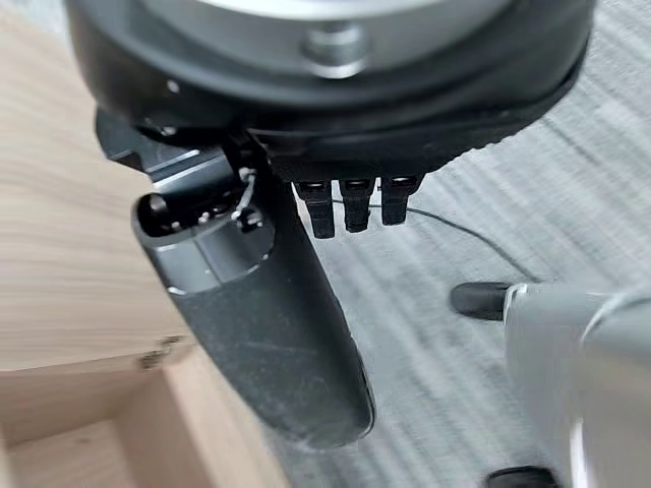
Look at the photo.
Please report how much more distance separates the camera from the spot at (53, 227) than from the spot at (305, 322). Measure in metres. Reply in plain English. The spot at (53, 227) sits 0.223m further back.
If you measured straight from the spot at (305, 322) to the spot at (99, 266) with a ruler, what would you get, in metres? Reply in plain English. My estimate is 0.384m.
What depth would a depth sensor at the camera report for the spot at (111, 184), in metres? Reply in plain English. The depth is 0.309m.
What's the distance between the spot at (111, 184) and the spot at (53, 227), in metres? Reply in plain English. I get 0.066m.
